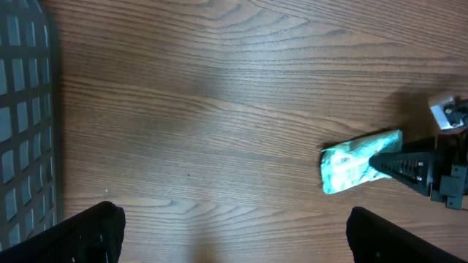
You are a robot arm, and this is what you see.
(1) Q: lateral offset of the teal packet at (346, 170) from the end effector's fingertips. Use cm. Use signs: + is left.
Solution: -17.3
(2) how far to the dark grid basket at (31, 199) from the fingertips
Use cm.
Solution: 24.7
(3) In the direction the gripper is pointing, how far off is the teal packet at (346, 170)? Use cm.
Solution: 23.1
